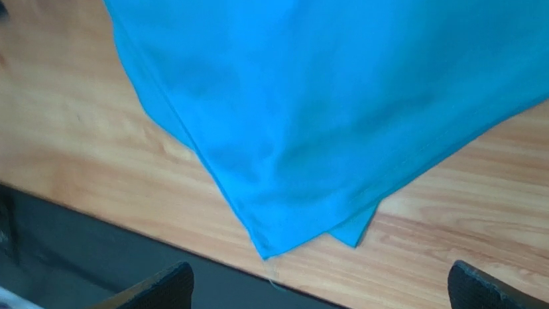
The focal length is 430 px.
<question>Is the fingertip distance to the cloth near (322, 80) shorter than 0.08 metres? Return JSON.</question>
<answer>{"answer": false}</answer>
